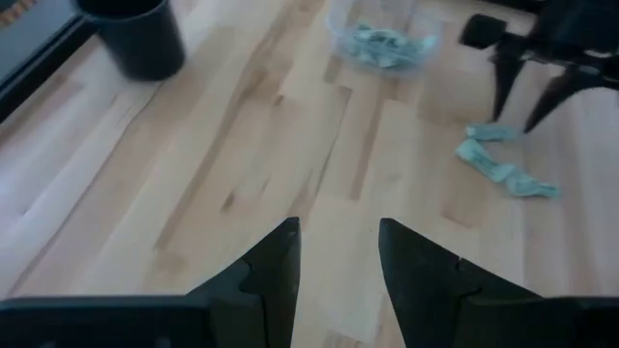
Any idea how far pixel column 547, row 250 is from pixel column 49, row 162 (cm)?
about 53.0 cm
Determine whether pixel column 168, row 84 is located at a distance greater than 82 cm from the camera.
no
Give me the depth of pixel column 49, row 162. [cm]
about 32.8 cm
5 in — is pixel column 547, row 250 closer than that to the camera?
no
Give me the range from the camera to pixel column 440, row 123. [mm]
about 393 mm
